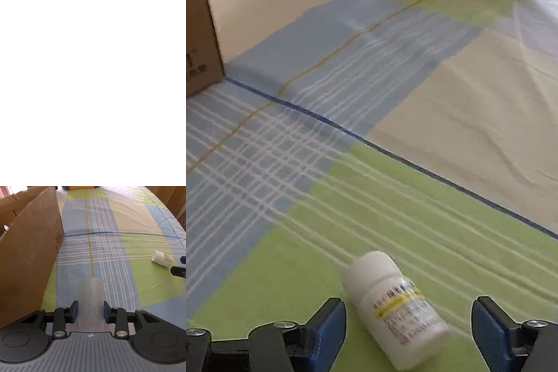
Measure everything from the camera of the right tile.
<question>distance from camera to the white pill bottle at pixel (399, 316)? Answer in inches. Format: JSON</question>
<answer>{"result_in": 6.0}</answer>
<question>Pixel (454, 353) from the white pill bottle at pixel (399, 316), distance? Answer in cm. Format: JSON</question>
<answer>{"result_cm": 3.8}</answer>
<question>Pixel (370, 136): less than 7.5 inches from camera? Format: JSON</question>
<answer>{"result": false}</answer>
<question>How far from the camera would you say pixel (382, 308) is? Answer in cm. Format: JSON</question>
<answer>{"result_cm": 15.7}</answer>
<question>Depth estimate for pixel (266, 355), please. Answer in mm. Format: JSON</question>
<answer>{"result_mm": 81}</answer>
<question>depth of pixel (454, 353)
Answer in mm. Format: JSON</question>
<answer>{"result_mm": 168}</answer>
